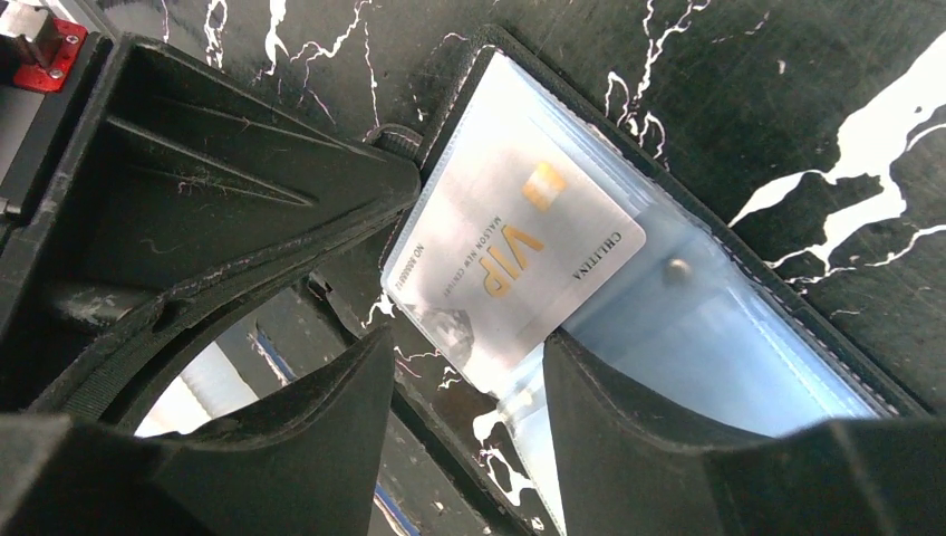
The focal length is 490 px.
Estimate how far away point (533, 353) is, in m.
0.148
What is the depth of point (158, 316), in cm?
9.8
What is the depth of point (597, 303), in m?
0.132
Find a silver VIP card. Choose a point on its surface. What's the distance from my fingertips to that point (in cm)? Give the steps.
Where the fingertips would meet: at (467, 335), depth ≈ 14.9 cm
Silver VIP card: at (520, 237), depth ≈ 13.5 cm
Forward = object depth − fingertip depth = 13.5 − 14.9 = -1.4 cm
Right of the fingertips ≈ 1.5 cm
Down from the fingertips ≈ -2.9 cm
Total distance = √(forward² + right² + down²) = √((-1.4)² + 1.5² + (-2.9)²) = 3.6 cm
